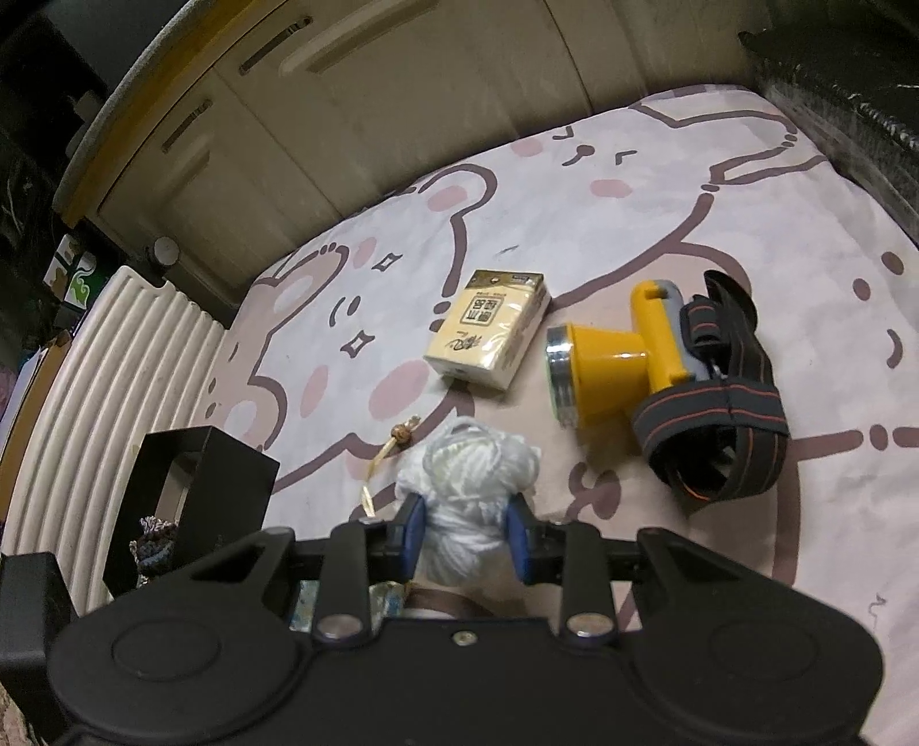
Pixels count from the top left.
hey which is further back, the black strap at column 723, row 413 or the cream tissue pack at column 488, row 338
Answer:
cream tissue pack
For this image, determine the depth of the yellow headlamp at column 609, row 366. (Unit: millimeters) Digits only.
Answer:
173
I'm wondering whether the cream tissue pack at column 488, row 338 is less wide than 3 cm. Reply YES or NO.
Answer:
NO
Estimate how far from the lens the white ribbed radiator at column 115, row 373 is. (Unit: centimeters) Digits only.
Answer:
39.0
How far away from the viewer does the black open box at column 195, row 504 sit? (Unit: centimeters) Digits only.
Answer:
24.8
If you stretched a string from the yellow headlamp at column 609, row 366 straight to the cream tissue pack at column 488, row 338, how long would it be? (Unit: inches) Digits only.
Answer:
3.4
